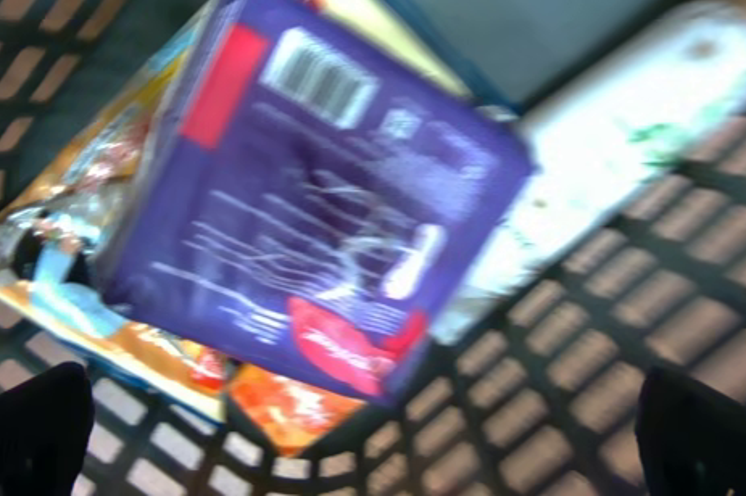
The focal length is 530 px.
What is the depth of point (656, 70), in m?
0.21
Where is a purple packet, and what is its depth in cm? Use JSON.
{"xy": [334, 181], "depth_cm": 17.7}
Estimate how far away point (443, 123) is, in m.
0.18
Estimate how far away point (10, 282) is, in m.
0.22
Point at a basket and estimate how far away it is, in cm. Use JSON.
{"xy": [711, 287], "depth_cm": 18.7}
